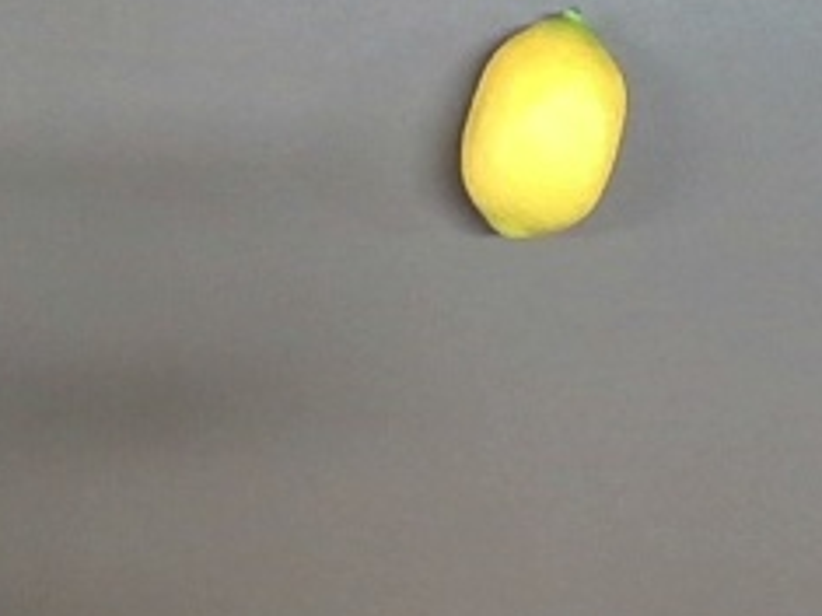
Prompt: Taking max over x of the image's centre point and the lemon, which would be picked, the object or the centre?
Response: the object

Prompt: Swinging the camera right or left: which one points it more away from the lemon?
Response: left

